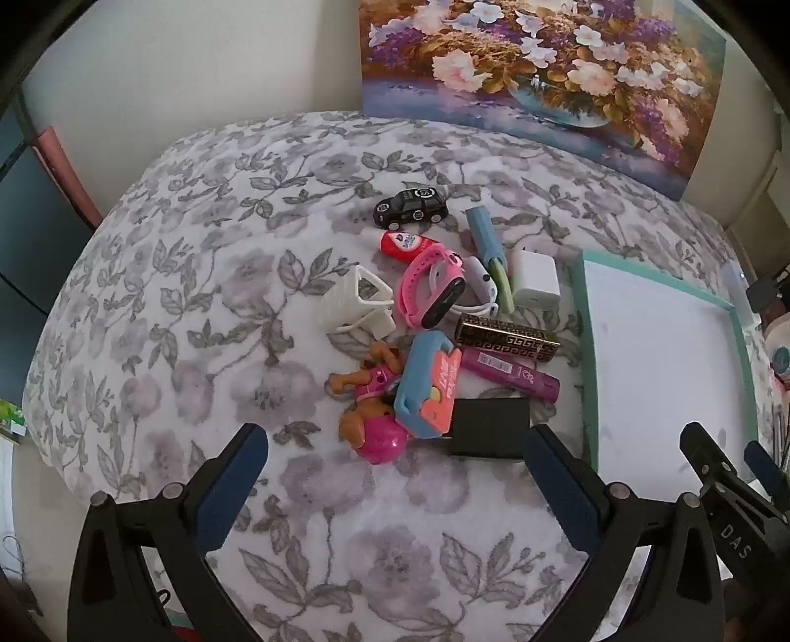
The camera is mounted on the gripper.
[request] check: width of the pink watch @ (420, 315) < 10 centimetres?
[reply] Yes
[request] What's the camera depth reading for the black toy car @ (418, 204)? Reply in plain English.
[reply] The photo places the black toy car @ (418, 204) at a depth of 26.8 centimetres.
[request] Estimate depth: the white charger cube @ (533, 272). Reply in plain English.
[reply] The distance between the camera and the white charger cube @ (533, 272) comes out to 22.6 centimetres.
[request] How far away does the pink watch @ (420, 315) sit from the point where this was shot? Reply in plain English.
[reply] Looking through the camera, the pink watch @ (420, 315) is about 21.4 centimetres away.
